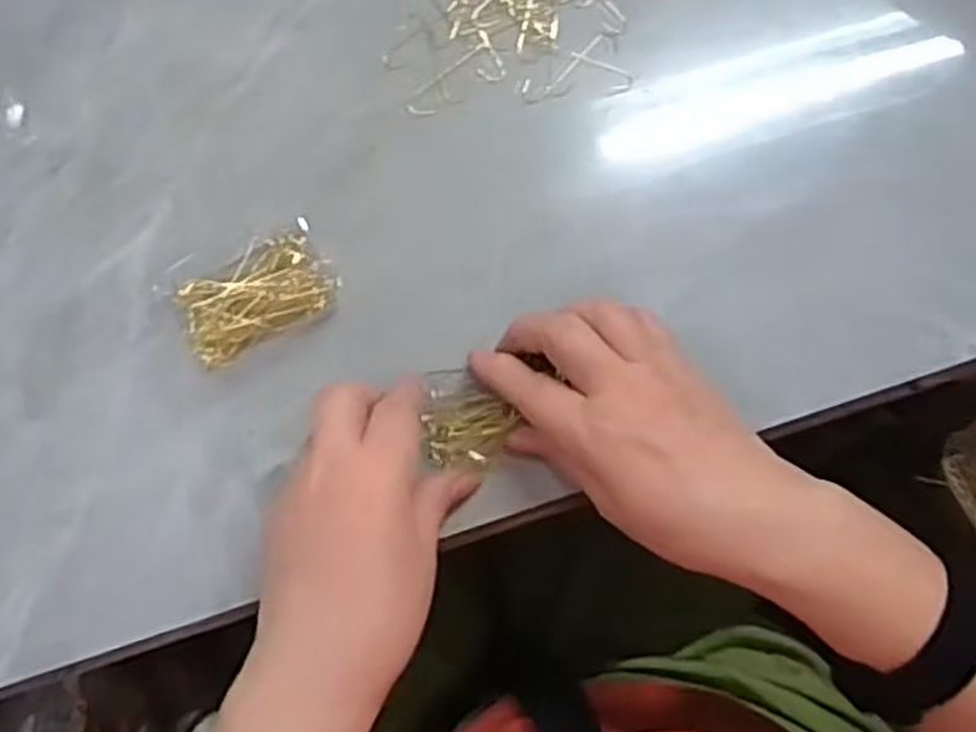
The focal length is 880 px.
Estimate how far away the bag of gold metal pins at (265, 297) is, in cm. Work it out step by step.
Edge pixels: (184, 332), (328, 262)
Actual size ≈ 7.8 cm
Apparent size = √((328 - 184)² + (332 - 262)²) = 160 px
Depth = focal length · actual size / apparent size = 880 · 7.8 / 160 = 42.9 cm
